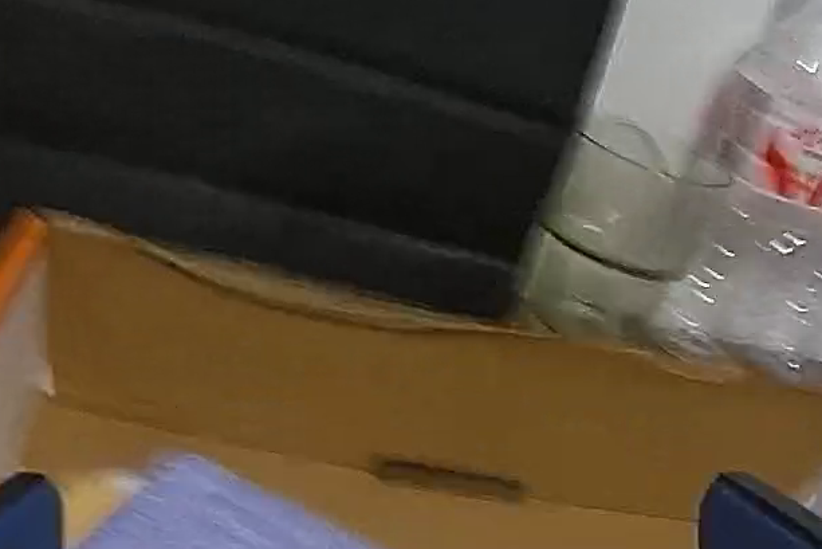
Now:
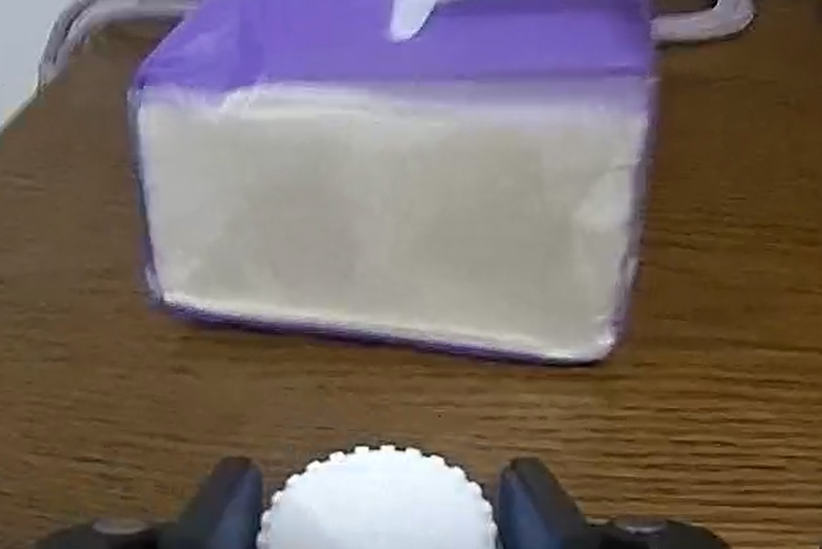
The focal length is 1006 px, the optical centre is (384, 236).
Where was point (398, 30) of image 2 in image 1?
out of view
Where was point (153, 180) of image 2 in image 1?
out of view
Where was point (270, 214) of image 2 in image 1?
out of view
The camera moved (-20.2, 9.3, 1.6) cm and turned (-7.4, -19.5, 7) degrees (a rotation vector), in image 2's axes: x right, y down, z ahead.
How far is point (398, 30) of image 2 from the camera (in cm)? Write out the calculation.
In image 1: out of view, so can't triangulate
Depth ≈ 18.9 cm
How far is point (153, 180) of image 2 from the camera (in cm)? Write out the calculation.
In image 1: out of view, so can't triangulate
Depth ≈ 20.2 cm
